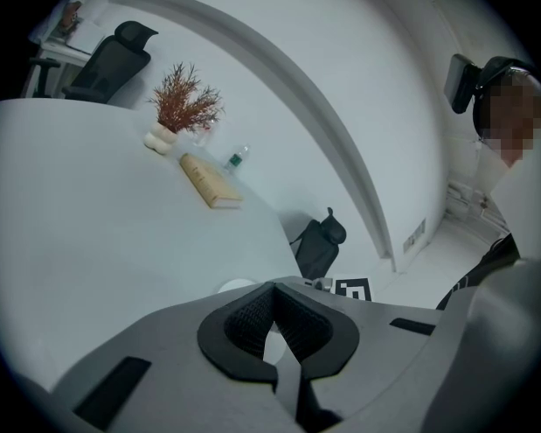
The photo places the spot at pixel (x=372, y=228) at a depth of 1314 millimetres.
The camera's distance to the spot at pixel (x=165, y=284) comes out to 133 millimetres.
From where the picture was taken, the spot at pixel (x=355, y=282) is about 170 millimetres away.
